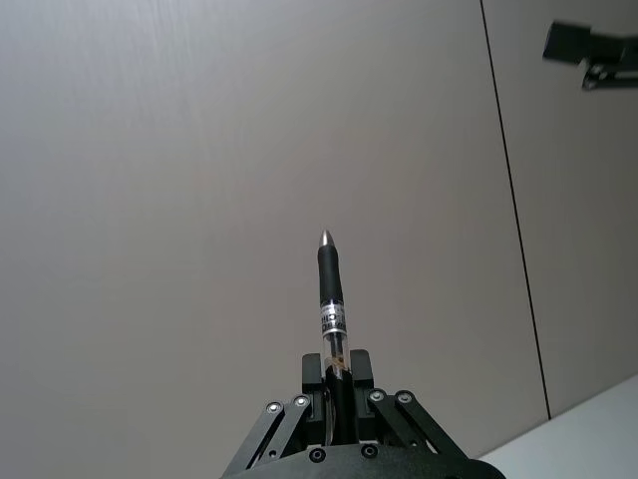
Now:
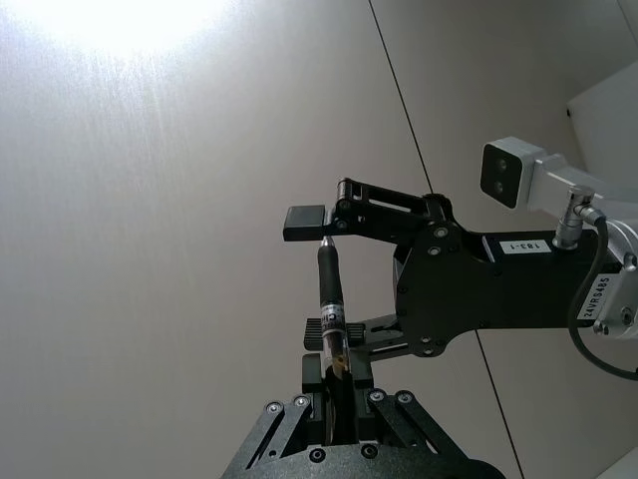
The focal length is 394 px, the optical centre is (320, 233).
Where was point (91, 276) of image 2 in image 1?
[90, 128]
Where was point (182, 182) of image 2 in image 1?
[194, 21]
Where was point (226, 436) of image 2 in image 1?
[242, 310]
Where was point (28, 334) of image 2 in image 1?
[25, 186]
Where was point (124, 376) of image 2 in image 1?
[132, 240]
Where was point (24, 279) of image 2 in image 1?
[14, 124]
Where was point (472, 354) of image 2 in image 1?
[510, 252]
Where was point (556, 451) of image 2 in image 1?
[581, 355]
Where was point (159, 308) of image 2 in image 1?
[168, 170]
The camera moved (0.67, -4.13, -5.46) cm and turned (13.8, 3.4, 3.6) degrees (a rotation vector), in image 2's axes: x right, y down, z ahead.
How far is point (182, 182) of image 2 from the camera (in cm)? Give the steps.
Match in image 1: (194, 21)
Lens distortion: small
With the camera's turn undone = (194, 21) rotated by (-13.8, -3.4, -3.6) degrees = (171, 136)
Parallax in y = 136 - 182 = -46 px
Pixels from centre = 136 - 233 = -97 px
Depth = (focal length * move down - pixels from centre * move ahead) / parallax = (394 * (-4.13) - (-97) * (-5.46)) / (-46) = (-1627.22 - 529.62) / (-46) = -2156.84 / (-46) = 46.9 cm
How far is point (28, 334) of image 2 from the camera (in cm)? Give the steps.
Match in image 1: (25, 186)
Lens distortion: small
With the camera's turn undone = (25, 186) rotated by (-13.8, -3.4, -3.6) degrees = (-15, 302)
Parallax in x = -15 - 28 = -43 px
Pixels from centre = -15 - 320 = -335 px
Depth = (focal length * move right - pixels from centre * move ahead) / parallax = (394 * 0.67 - (-335) * (-5.46)) / (-43) = (263.98 - 1829.1) / (-43) = -1565.12 / (-43) = 36.4 cm
